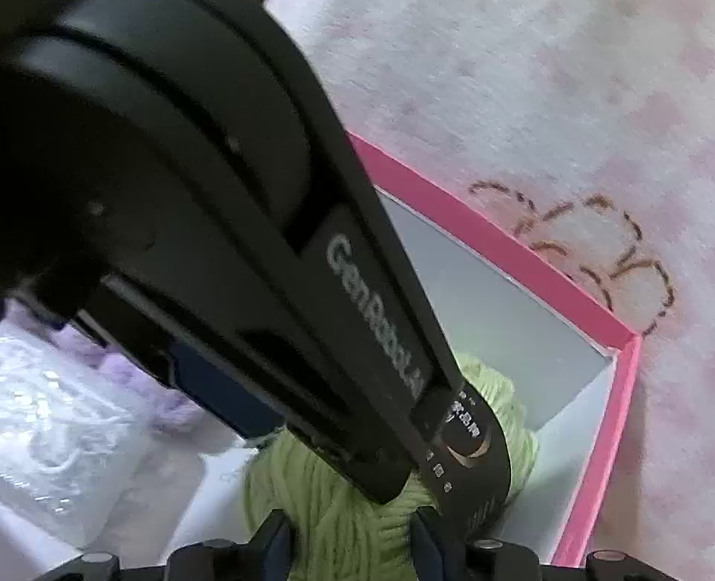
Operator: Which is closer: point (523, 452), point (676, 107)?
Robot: Point (676, 107).
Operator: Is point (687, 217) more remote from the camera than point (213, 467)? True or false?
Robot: False.
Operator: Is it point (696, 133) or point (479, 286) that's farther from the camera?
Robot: Point (479, 286).
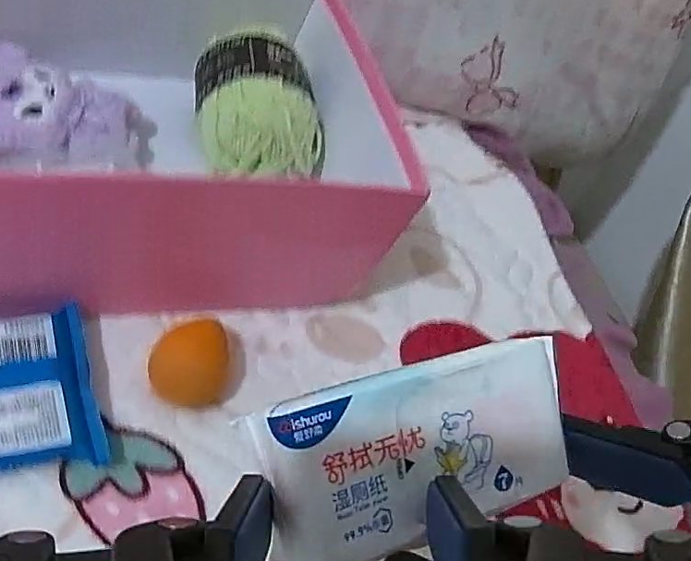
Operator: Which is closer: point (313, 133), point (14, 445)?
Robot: Point (14, 445).
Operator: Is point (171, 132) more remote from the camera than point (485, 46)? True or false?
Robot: False.
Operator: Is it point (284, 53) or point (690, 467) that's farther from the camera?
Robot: Point (284, 53).
